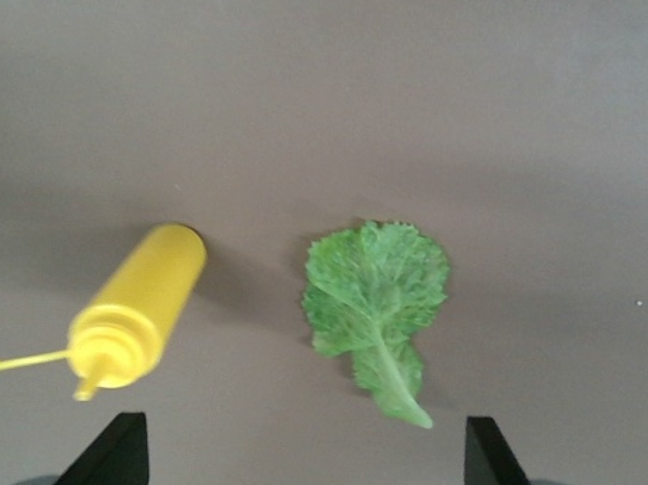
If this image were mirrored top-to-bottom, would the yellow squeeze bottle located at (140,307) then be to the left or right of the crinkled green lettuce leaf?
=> left
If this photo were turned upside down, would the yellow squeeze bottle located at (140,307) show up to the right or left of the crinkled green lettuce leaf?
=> right
